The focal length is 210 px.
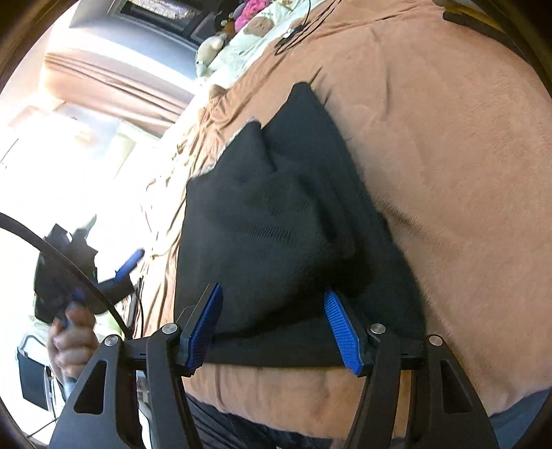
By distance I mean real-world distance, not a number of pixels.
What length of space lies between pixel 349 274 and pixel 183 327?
0.10 m

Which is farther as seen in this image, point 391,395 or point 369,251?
point 369,251

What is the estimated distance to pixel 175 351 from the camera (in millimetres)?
70

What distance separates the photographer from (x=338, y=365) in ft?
0.36

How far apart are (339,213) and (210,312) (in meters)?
0.10

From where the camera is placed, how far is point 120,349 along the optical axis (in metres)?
0.06

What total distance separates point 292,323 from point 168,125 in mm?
1992

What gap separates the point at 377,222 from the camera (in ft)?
0.41

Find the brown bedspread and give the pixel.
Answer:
(448, 172)

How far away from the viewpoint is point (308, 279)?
12.1 cm

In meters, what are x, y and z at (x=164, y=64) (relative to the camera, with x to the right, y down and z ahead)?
(-0.941, -1.449, 1.288)

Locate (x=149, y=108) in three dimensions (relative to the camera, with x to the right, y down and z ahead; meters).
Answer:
(-1.059, -1.052, 1.425)

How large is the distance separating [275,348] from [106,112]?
2328 millimetres

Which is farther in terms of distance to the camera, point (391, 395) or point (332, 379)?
point (332, 379)

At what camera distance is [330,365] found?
0.11 meters

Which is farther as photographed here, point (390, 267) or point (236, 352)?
point (236, 352)

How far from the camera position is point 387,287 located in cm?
10.8

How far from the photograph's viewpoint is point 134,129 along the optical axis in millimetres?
1587
